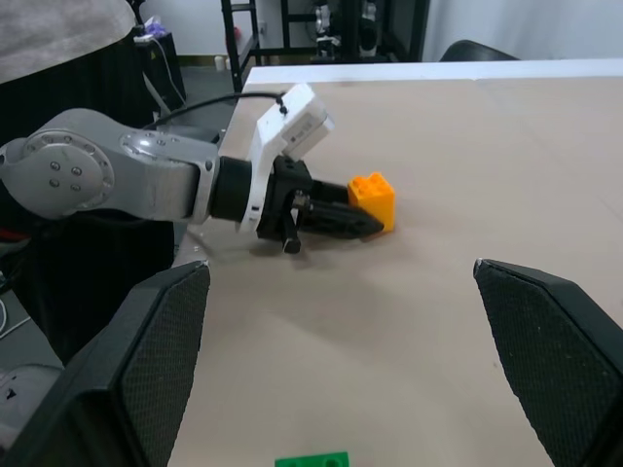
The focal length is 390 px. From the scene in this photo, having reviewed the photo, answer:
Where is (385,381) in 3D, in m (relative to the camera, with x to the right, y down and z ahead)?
(0.045, 0.084, 0.215)

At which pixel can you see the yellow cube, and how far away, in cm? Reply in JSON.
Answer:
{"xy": [375, 198], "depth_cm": 30.2}

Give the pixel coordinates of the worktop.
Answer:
(437, 118)

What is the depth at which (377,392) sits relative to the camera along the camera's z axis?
21.0 cm

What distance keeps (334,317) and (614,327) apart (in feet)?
0.646

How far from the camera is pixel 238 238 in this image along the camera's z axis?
12.82 inches

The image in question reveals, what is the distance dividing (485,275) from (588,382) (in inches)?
1.48

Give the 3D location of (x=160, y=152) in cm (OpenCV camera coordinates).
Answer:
(-9.3, -5.1, 24.4)

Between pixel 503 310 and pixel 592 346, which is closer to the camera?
pixel 592 346

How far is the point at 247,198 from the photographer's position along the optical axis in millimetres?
270

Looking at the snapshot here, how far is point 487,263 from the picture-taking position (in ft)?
0.320

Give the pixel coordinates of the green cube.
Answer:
(312, 459)

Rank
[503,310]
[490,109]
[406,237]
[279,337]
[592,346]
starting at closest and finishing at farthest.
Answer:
[592,346], [503,310], [279,337], [406,237], [490,109]

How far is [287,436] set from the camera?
19.3 centimetres

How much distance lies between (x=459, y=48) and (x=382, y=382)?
3.354 ft

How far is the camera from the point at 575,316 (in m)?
0.068

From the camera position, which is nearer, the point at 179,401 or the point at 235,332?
the point at 179,401

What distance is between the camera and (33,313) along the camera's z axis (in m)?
0.652

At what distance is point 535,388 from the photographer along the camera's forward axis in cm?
7.6
